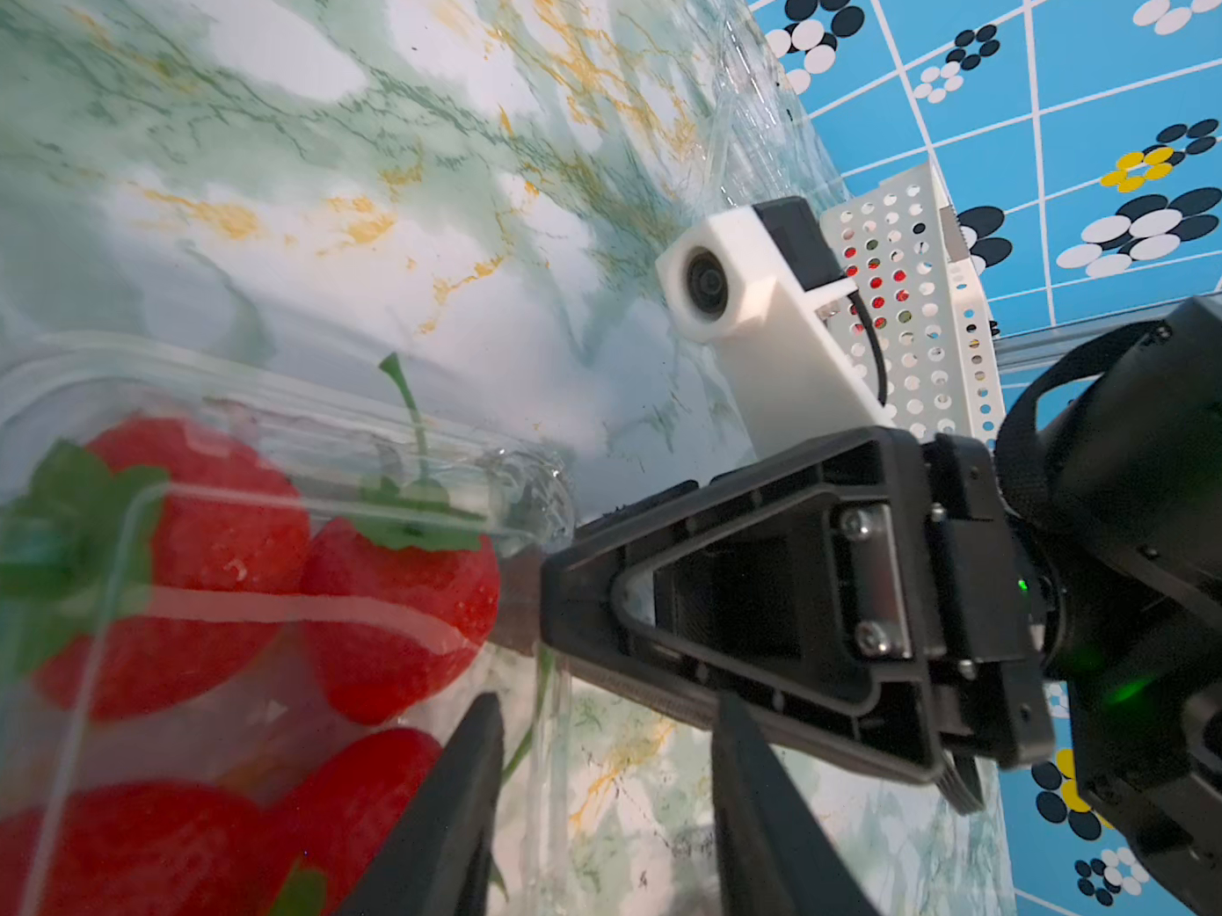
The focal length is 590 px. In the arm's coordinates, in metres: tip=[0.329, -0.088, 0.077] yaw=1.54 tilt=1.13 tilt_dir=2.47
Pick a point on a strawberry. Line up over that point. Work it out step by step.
Strawberry: at (224, 546)
Going straight down, the gripper lands at: (424, 703)
Error right in the picture ~ -0.044 m
Error up in the picture ~ 0.026 m
Picture right, in the arm's axes = (cos(yaw), sin(yaw)) = (cos(1.54), sin(1.54)) = (0.031, 1.000)
Picture up, in the arm's axes = (-sin(yaw), cos(yaw)) = (-1.000, 0.031)
Move = error right * picture right + error up * picture up = -0.044 * (0.031, 1.000) + 0.026 * (-1.000, 0.031) = (-0.027, -0.043) m
New position = tip + move = (0.329, -0.088) + (-0.027, -0.043) = (0.302, -0.131) m
Distance to move = sqrt((-0.027)**2 + (-0.043)**2) = 0.051 m
Lined up to begin with (within 0.02 m)? 0.051 >= 0.02, so no
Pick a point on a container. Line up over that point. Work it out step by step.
Container: at (25, 700)
Going straight down, the gripper lands at: (424, 703)
Error right in the picture ~ -0.060 m
Error up in the picture ~ 0.004 m
Picture right, in the arm's axes = (cos(yaw), sin(yaw)) = (cos(1.54), sin(1.54)) = (0.031, 1.000)
Picture up, in the arm's axes = (-sin(yaw), cos(yaw)) = (-1.000, 0.031)
Move = error right * picture right + error up * picture up = -0.060 * (0.031, 1.000) + 0.004 * (-1.000, 0.031) = (-0.006, -0.060) m
New position = tip + move = (0.329, -0.088) + (-0.006, -0.060) = (0.323, -0.148) m
Distance to move = sqrt((-0.006)**2 + (-0.060)**2) = 0.060 m
Lined up to begin with (within 0.02 m)? 0.060 >= 0.02, so no
